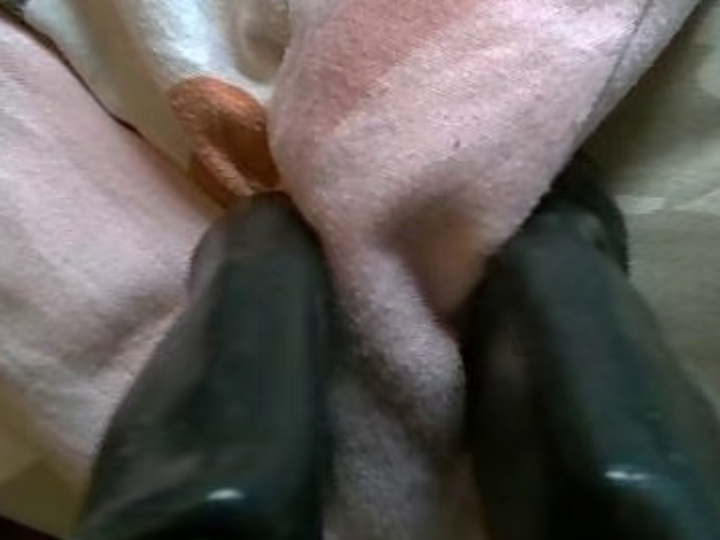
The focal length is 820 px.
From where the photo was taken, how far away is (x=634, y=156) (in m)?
0.086

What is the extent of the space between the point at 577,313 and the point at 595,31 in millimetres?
28

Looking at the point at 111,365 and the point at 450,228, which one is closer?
the point at 450,228

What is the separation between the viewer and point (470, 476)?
87 mm

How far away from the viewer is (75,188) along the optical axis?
0.323 feet

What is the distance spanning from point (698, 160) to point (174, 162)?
0.061m

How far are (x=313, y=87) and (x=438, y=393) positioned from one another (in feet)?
0.114

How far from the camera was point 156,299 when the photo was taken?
9.4 cm

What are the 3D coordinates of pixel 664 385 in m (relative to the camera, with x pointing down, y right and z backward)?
(0.009, 0.025, -0.065)

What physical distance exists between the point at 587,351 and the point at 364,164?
2.8cm

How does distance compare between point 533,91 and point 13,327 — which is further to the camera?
point 13,327

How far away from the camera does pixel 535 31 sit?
0.077 m

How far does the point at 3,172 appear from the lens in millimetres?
101

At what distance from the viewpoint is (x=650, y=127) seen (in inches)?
3.35

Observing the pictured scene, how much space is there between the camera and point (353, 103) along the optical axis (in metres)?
0.081

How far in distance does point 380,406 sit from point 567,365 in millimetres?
25

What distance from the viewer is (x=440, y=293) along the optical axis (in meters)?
0.081

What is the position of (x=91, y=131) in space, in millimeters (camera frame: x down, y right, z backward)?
(-17, -33, -99)

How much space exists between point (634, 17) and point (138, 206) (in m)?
0.059

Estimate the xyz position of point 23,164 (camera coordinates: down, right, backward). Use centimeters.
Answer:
(-1.3, -4.2, -10.1)
